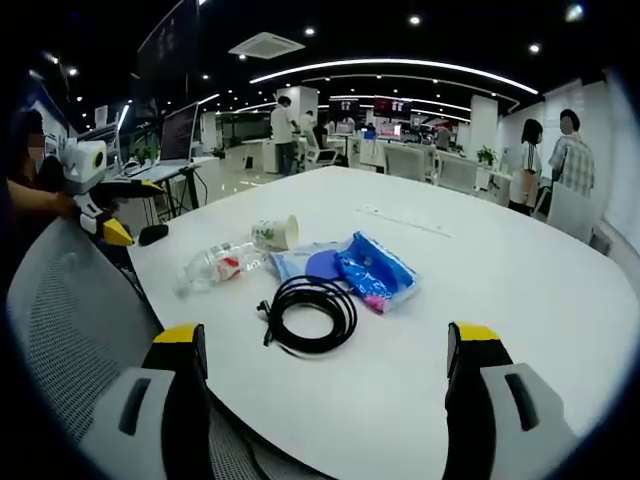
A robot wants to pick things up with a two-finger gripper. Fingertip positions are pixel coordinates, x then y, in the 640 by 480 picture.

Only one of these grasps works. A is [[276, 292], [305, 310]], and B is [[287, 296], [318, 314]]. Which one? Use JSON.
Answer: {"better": "A", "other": "too_narrow"}

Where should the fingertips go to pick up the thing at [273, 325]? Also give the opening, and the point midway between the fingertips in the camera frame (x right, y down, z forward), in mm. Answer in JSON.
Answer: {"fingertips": [[271, 293], [300, 314]], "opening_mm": 63, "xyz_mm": [-57, 98, 294]}

